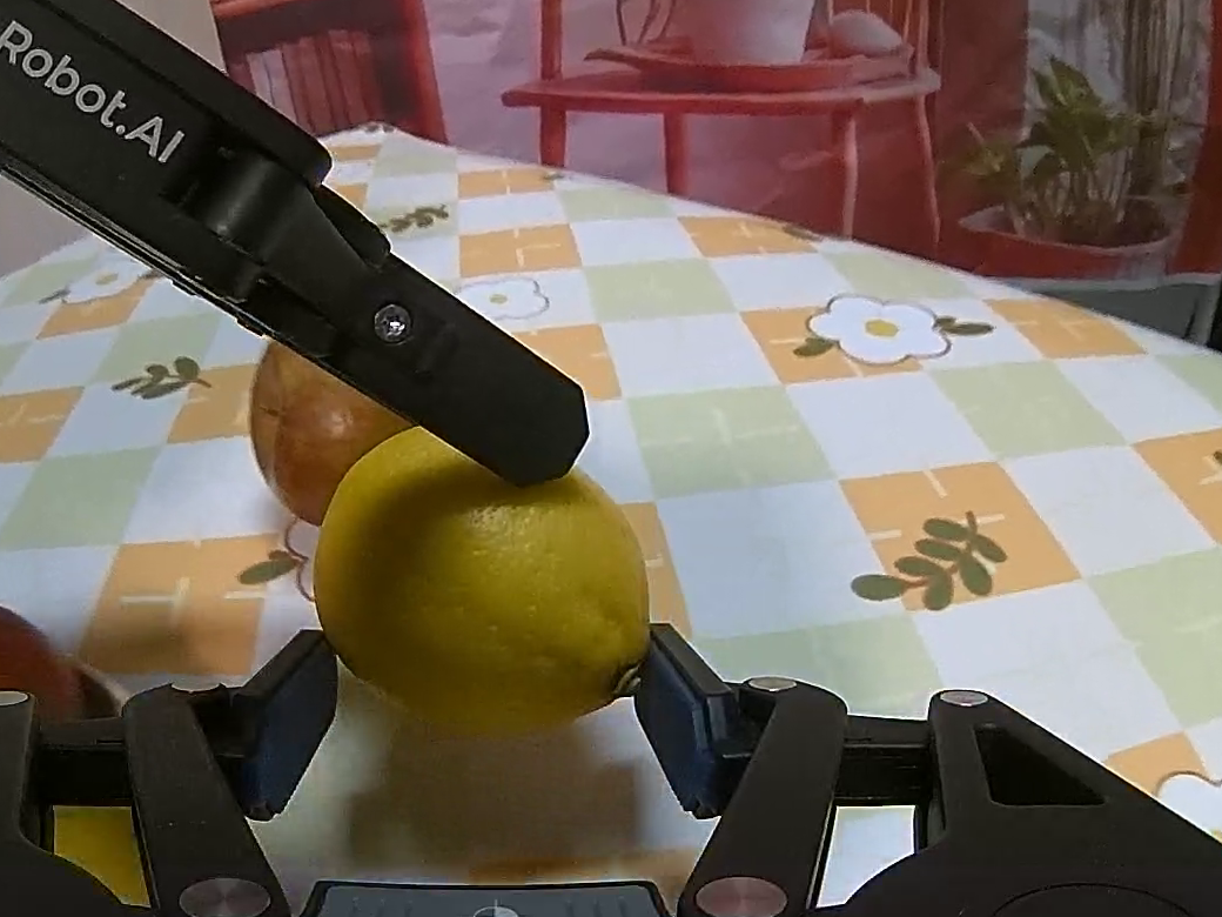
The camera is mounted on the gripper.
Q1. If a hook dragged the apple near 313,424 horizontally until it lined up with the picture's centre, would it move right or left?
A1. Right.

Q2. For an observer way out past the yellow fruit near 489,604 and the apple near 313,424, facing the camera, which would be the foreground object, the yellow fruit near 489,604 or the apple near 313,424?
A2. The apple.

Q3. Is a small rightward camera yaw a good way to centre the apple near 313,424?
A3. No.

